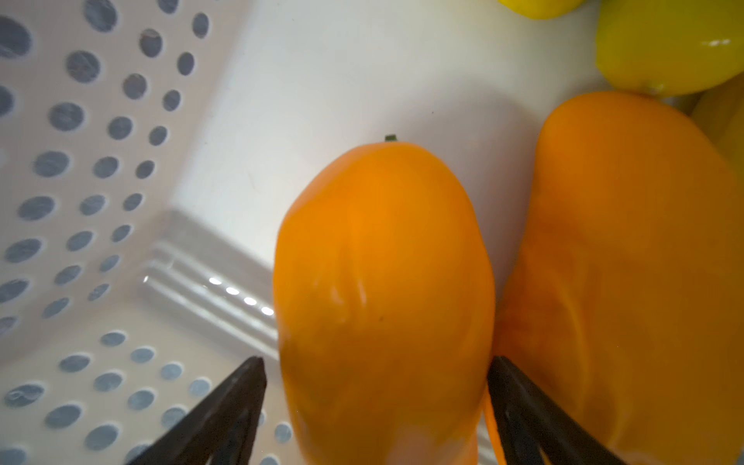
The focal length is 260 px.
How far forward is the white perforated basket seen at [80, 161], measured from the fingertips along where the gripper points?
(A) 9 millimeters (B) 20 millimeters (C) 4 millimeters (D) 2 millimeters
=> (B) 20 millimeters
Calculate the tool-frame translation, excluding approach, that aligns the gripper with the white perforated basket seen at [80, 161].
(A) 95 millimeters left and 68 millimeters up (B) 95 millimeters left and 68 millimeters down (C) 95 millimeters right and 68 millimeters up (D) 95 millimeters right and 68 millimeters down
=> (A) 95 millimeters left and 68 millimeters up
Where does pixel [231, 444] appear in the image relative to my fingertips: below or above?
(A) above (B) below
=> (B) below
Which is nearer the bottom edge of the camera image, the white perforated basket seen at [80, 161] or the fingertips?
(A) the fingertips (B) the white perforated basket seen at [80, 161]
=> (A) the fingertips
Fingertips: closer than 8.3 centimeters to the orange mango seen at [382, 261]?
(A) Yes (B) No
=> (A) Yes
